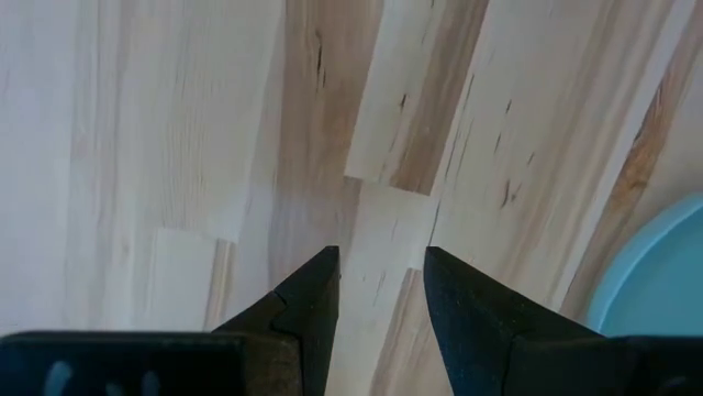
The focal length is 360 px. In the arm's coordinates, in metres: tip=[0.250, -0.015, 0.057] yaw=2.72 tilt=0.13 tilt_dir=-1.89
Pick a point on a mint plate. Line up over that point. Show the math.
Mint plate: at (657, 279)
Going straight down, the gripper lands at: (376, 208)
Offset right in the picture ~ 0.148 m
Offset up in the picture ~ -0.040 m
Picture right, in the arm's axes = (cos(yaw), sin(yaw)) = (cos(2.72), sin(2.72)) = (-0.912, 0.409)
Picture up, in the arm's axes = (-sin(yaw), cos(yaw)) = (-0.409, -0.912)
Move = offset right * picture right + offset up * picture up = 0.148 * (-0.912, 0.409) + (-0.040) * (-0.409, -0.912) = (-0.119, 0.097) m
Goal = tip + move = (0.250, -0.015) + (-0.119, 0.097) = (0.131, 0.082) m
Distance to move = sqrt((-0.119)**2 + 0.097**2) = 0.154 m
Lined up to begin with (within 0.02 m)? 0.154 >= 0.02, so no
